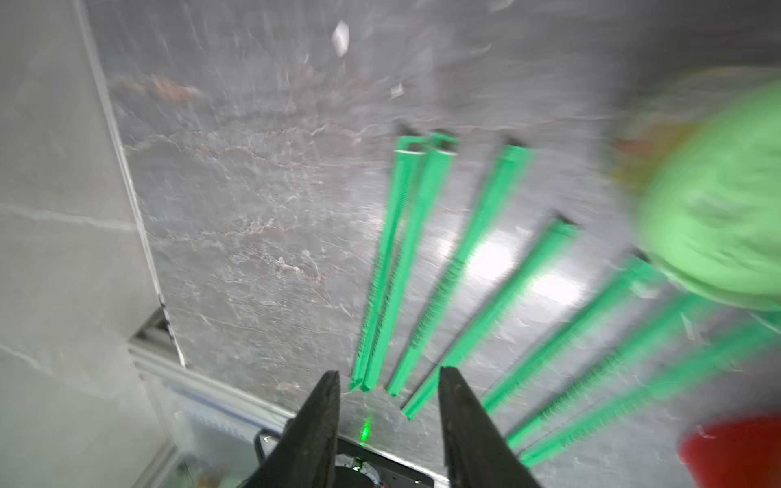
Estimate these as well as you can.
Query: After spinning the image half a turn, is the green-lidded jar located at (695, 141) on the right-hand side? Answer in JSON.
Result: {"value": "no"}
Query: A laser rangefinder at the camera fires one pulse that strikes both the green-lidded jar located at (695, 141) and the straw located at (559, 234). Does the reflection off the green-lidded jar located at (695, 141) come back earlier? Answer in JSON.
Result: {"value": "yes"}
